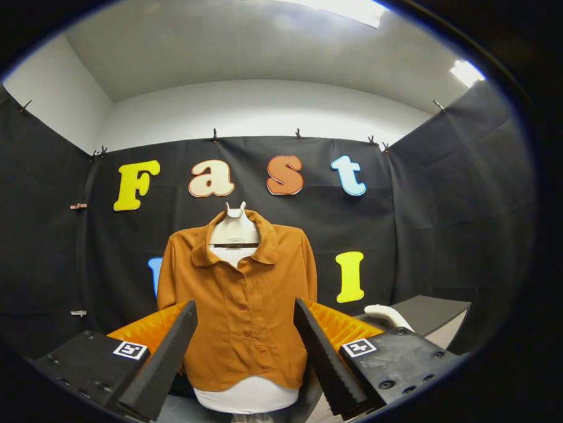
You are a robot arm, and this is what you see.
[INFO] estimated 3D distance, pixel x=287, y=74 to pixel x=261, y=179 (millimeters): 2026
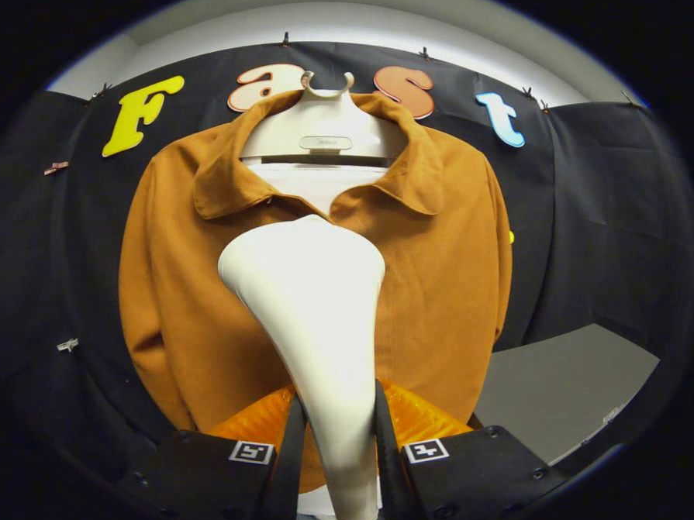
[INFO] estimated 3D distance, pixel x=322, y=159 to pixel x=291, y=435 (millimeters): 228
